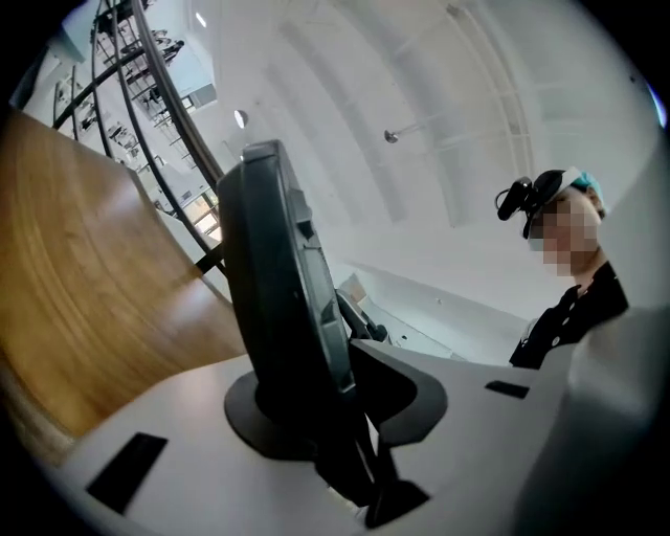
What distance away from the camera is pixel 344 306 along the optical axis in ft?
0.83

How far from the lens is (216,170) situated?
0.52 meters

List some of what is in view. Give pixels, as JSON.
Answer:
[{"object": "keyboard", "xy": [277, 282]}]
